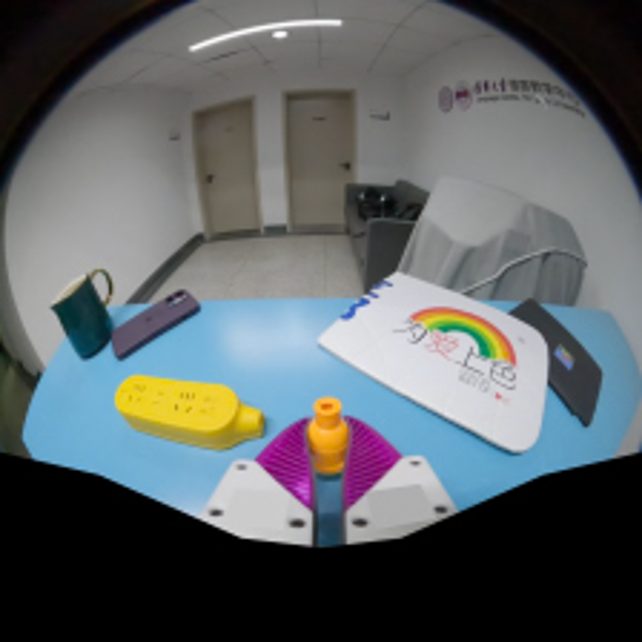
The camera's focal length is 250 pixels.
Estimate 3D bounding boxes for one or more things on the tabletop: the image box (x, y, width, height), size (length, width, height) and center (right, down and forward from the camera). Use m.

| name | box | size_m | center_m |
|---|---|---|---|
| yellow power strip | [115, 375, 149, 75] | [0.166, 0.054, 0.034] | [-0.132, 0.089, 0.199] |

